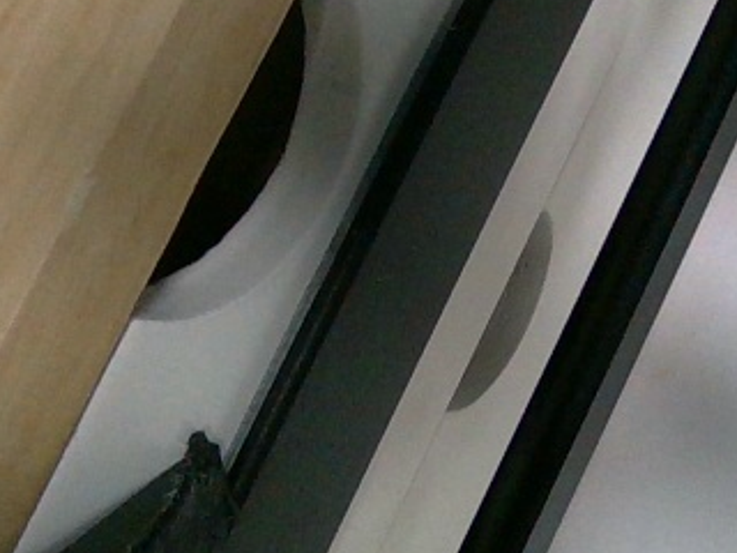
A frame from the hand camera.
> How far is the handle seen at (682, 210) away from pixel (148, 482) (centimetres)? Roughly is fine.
My estimate is 7 cm.
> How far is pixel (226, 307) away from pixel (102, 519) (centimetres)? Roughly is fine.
My estimate is 2 cm.
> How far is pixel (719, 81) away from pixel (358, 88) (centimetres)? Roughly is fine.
My estimate is 4 cm.
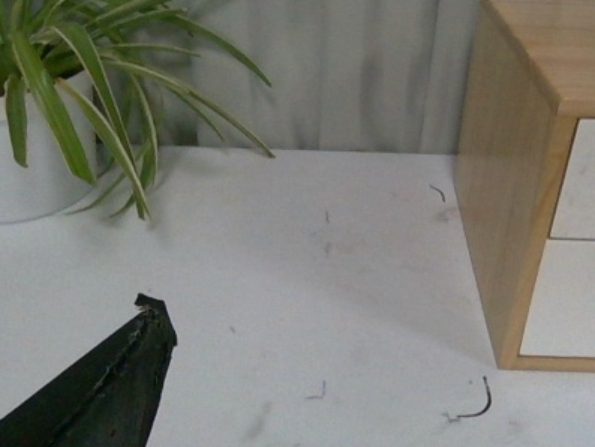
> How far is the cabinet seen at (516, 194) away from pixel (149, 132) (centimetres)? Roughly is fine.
My estimate is 38 cm.
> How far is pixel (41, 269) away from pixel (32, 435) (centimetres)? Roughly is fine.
My estimate is 49 cm.
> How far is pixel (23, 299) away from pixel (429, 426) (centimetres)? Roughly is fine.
My estimate is 33 cm.
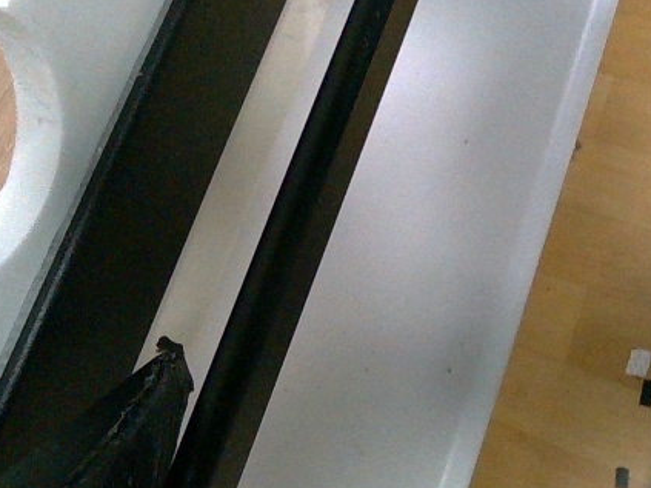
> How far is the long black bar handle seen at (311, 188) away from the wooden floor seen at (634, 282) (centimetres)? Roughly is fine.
My estimate is 90 cm.
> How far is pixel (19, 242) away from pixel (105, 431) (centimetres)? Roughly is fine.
My estimate is 3 cm.
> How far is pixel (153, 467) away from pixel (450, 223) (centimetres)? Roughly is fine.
My estimate is 18 cm.
